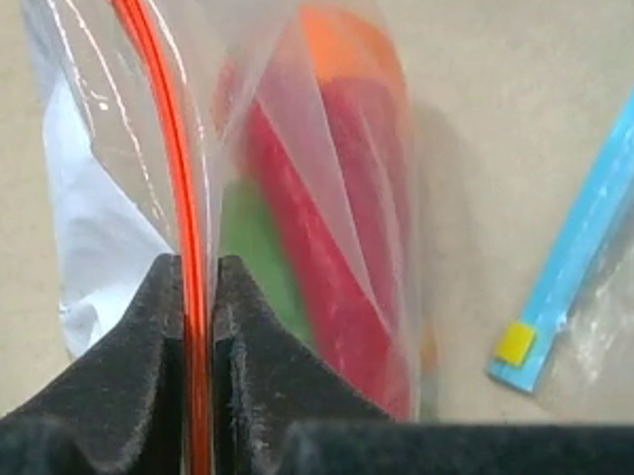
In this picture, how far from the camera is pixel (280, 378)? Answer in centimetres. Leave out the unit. 9.0
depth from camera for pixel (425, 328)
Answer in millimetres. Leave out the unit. 321
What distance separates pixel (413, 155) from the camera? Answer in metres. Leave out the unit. 0.346
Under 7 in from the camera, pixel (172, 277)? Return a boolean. True
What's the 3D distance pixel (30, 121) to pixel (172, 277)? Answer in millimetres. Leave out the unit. 335
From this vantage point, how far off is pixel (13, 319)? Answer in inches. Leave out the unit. 15.0
